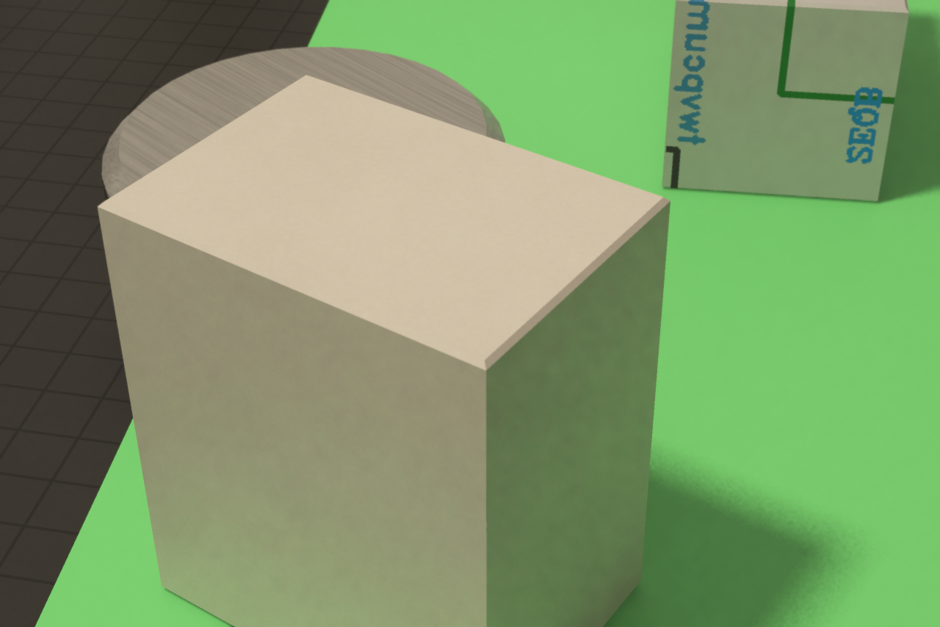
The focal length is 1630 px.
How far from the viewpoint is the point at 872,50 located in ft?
1.19

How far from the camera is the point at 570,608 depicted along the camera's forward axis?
0.857ft

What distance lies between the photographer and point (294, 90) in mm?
265

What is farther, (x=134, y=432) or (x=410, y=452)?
(x=134, y=432)

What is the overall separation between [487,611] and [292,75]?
0.547 ft

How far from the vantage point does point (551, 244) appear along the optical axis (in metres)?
0.23

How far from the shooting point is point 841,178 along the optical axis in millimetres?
381

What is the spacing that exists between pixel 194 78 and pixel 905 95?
186 millimetres

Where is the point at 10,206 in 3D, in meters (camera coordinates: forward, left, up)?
(0.391, 0.110, 0.026)

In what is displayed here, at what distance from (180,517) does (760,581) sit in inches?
3.98

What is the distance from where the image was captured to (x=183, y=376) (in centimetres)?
24.8

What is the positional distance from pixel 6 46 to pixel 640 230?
0.28 m

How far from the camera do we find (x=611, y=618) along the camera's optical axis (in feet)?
0.92

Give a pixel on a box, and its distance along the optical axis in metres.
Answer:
[388, 370], 0.218 metres

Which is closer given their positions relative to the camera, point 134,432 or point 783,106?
point 134,432

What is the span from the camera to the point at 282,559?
258mm

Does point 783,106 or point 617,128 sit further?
point 617,128

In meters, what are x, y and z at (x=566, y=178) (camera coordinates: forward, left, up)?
(0.242, -0.014, 0.020)
